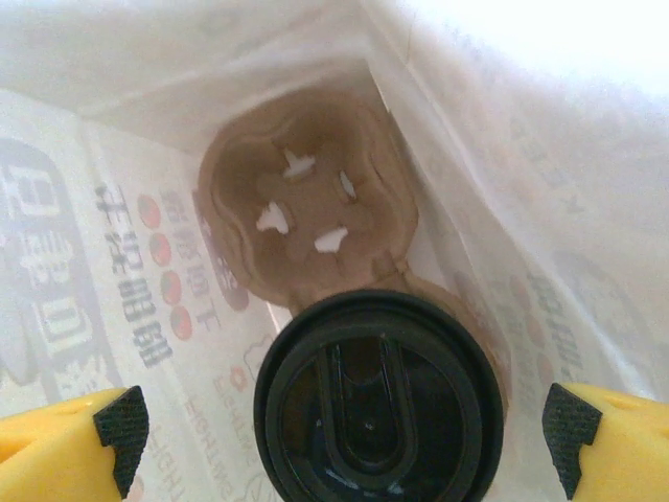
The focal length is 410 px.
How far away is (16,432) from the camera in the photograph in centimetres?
7.2

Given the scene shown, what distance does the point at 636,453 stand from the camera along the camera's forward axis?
6.6cm

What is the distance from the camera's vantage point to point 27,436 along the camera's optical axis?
71 mm

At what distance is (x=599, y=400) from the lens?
79 millimetres

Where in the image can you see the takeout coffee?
(378,403)

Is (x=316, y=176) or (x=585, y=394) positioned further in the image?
(x=316, y=176)

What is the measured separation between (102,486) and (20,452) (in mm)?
20

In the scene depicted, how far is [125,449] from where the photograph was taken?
0.284 feet

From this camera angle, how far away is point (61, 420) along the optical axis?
74mm

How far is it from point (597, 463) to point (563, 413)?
0.011m

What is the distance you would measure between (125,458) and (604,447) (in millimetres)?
94

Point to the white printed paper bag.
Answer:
[94,241]

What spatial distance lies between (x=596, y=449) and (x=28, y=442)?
0.331 feet

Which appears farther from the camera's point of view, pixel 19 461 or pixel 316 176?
pixel 316 176

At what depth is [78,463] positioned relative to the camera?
0.072 meters

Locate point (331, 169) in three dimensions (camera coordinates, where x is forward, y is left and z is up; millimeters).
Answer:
(250, 1, 52)

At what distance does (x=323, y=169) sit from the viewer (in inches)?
9.88

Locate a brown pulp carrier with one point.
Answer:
[303, 209]

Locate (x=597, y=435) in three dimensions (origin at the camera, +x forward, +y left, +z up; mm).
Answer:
(75, -48, -33)
